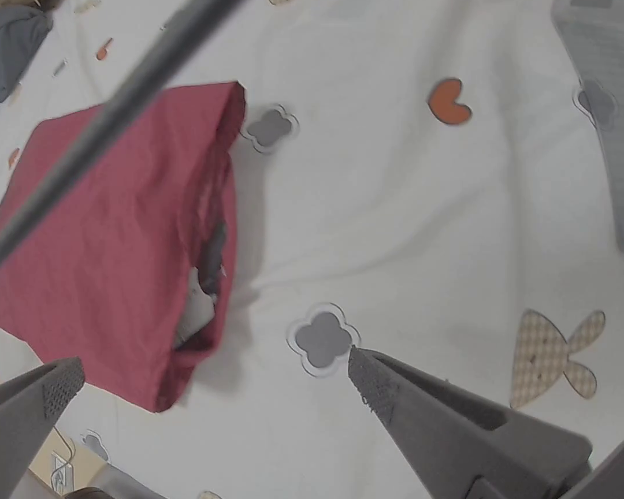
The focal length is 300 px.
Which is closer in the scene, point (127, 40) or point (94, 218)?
point (94, 218)

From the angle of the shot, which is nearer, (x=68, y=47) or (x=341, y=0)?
(x=341, y=0)

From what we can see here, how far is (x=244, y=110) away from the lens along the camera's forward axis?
0.662 ft

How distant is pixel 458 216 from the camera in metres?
0.192

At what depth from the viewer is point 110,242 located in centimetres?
18.0

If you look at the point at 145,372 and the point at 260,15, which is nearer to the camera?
the point at 145,372

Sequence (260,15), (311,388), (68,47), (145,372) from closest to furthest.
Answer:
(145,372) → (311,388) → (260,15) → (68,47)

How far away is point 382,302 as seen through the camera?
0.200m

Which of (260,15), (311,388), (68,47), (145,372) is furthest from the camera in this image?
(68,47)

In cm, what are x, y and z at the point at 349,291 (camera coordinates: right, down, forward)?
(2.5, 2.8, 20.5)

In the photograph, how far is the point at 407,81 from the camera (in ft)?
0.708

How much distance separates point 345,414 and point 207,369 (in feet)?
0.348

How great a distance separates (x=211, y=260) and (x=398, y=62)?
21.4 centimetres

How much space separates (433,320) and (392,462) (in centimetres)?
9.7

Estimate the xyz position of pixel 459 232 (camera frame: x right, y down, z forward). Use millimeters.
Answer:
(94, -9, 191)

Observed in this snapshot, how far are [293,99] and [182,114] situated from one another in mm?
96

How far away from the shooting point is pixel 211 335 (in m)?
0.192

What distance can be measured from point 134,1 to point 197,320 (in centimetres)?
49.1

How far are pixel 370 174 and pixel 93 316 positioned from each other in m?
0.217

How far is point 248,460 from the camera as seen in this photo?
0.660ft

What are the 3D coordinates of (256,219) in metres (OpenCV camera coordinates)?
(-0.042, -0.022, 0.226)

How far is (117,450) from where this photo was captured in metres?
0.222

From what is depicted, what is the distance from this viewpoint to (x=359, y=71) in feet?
0.741
